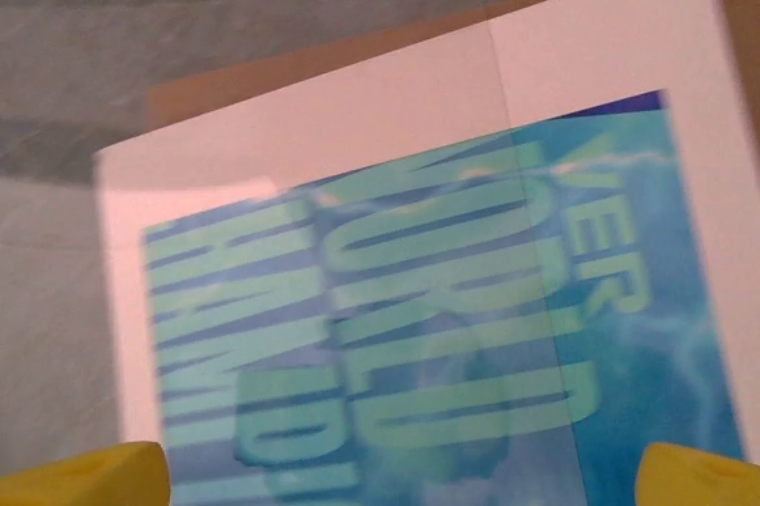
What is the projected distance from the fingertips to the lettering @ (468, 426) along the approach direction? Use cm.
9.5 centimetres
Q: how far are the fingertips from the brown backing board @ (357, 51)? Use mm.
204 millimetres
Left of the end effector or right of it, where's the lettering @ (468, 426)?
right
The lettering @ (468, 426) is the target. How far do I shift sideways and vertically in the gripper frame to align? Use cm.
right: 2.8 centimetres and down: 7.7 centimetres
